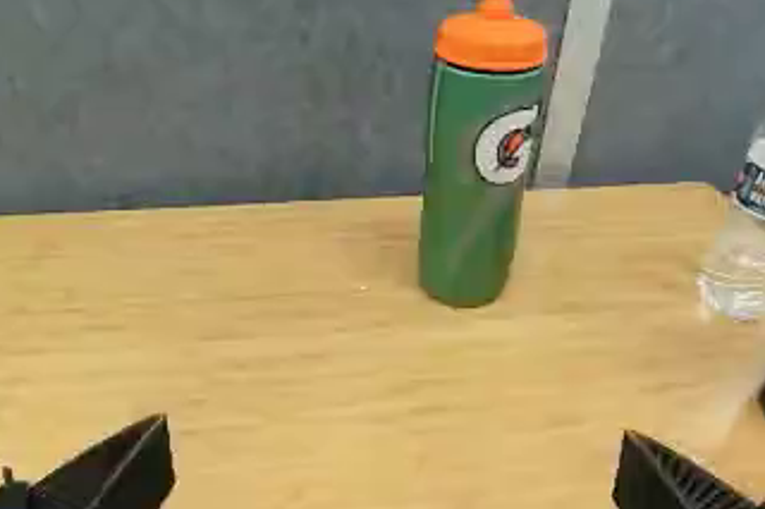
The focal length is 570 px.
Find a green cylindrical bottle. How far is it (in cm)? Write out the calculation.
Position in the image: (462, 204)
Edge pixels: (426, 144), (533, 154)
Size in the image = √((533 − 426)² + (154 − 144)²) = 107 px
Real size ≈ 7.3 cm
Distance = focal length × real size / size in the image = 570 × 7.3 / 107 = 38.9 cm
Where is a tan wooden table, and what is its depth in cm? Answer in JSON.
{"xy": [323, 503], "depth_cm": 33.0}
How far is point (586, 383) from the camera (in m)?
0.41
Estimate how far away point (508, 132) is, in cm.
36.9
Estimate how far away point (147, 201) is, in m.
0.59
